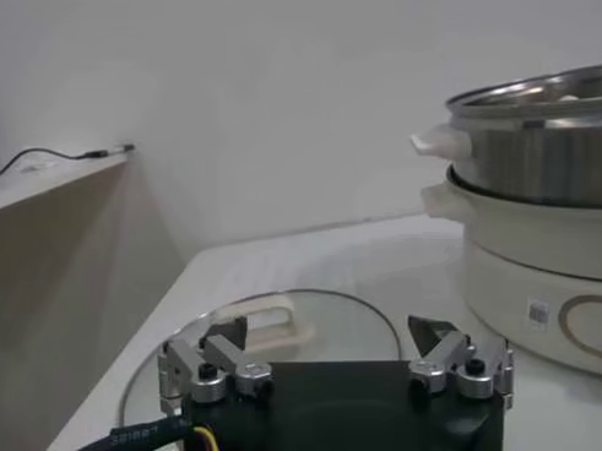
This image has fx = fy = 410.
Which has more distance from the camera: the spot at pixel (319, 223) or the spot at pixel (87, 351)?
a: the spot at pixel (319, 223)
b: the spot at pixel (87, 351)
b
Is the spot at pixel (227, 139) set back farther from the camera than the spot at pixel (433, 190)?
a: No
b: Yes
b
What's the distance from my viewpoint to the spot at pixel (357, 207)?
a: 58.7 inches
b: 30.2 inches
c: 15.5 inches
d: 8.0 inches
b
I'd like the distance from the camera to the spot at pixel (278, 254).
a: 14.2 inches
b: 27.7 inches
b
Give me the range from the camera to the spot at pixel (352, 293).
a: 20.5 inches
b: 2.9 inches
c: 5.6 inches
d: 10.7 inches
a
